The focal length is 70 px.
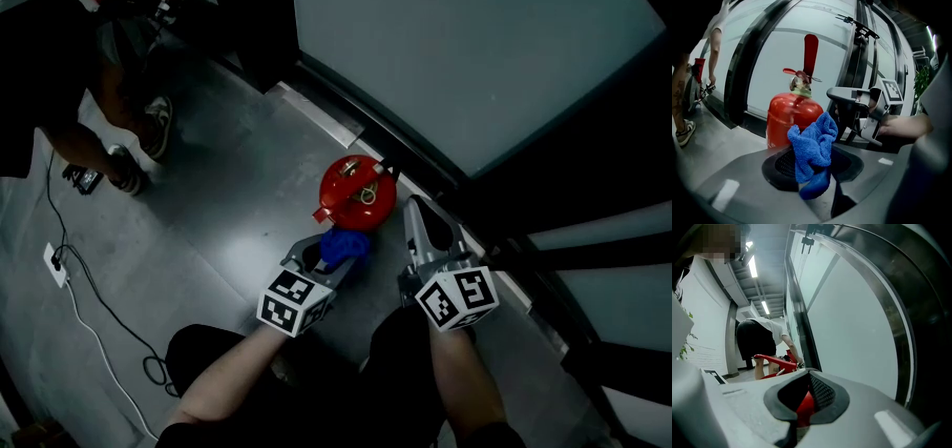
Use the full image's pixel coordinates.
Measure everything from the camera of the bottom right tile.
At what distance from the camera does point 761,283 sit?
6.899 ft

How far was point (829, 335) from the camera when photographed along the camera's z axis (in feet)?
1.429

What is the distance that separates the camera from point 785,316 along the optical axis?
319.7 centimetres

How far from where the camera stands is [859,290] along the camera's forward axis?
0.206 m

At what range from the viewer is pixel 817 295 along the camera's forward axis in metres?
0.472

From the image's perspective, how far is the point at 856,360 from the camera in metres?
0.270

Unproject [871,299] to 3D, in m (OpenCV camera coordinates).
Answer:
(0.195, -0.118, 0.177)

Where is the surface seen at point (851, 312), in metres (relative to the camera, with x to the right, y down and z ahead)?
(0.164, -0.096, 0.260)

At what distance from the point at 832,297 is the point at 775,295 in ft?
12.376

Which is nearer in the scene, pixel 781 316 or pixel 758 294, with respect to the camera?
pixel 758 294

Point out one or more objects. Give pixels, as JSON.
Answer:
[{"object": "extinguisher", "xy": [806, 405]}]

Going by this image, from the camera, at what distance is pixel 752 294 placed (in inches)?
93.97

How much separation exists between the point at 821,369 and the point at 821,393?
579mm

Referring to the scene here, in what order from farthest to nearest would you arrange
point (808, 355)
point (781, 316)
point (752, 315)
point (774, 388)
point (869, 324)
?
point (781, 316), point (752, 315), point (808, 355), point (869, 324), point (774, 388)

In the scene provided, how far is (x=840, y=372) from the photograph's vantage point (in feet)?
1.236

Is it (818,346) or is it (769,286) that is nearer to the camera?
(818,346)

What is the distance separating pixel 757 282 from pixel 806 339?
130.20 inches

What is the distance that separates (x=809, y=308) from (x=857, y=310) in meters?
0.479
